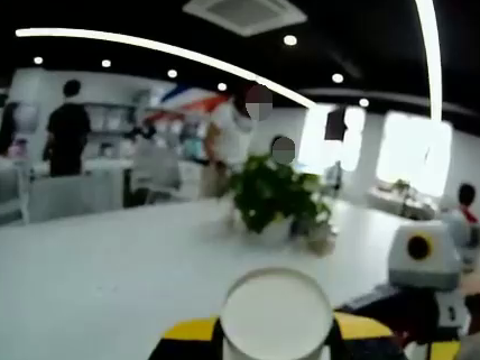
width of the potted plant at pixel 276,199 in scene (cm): 24.4
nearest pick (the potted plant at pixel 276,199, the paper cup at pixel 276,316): paper cup
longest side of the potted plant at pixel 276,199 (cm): 36.3
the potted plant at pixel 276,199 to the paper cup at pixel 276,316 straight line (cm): 67.6
